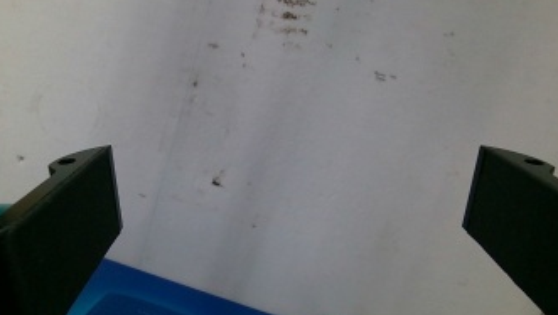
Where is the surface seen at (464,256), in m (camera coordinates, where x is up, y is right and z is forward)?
(-0.073, 0.136, 0.275)

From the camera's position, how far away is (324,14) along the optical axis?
269 mm

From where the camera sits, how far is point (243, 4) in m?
0.268

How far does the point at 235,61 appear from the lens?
0.270m

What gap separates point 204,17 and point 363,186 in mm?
172

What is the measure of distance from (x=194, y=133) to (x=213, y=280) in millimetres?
111

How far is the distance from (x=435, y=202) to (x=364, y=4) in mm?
155

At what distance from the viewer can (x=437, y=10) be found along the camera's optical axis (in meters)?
0.270

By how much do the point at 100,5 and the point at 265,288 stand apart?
0.247 meters

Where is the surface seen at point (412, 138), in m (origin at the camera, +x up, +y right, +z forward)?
(0.014, 0.097, 0.273)

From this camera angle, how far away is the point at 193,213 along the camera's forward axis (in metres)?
0.273

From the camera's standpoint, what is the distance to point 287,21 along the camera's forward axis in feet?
0.883

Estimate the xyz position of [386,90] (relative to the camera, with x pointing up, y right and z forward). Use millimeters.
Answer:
(49, 79, 272)

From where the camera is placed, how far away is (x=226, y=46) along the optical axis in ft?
0.883

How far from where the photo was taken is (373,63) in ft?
0.889

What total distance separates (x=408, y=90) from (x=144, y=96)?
196 mm

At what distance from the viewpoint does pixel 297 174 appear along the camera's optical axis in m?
0.273

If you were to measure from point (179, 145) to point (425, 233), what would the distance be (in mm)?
193
